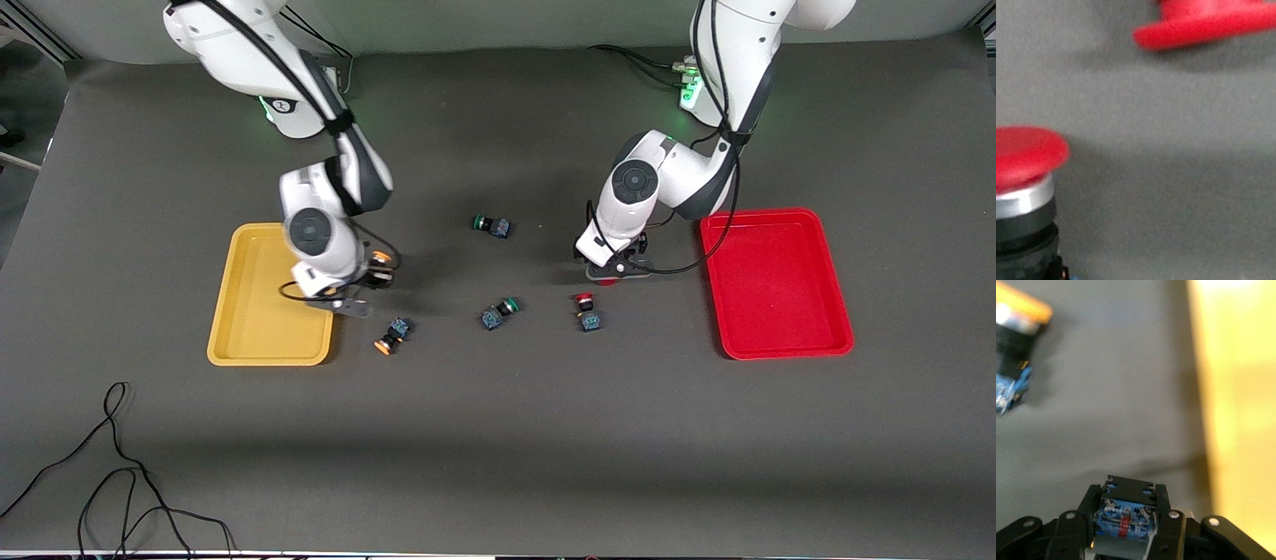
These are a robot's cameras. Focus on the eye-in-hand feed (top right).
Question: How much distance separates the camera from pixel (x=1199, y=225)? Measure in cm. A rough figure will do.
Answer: 17 cm, roughly.

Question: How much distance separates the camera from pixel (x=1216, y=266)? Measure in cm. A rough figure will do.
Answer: 17 cm, roughly.

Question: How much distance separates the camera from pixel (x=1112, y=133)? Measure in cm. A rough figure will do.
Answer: 16 cm, roughly.

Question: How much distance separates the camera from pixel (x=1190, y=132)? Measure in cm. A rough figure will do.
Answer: 16 cm, roughly.

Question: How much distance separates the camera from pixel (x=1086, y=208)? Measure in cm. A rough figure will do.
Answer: 16 cm, roughly.

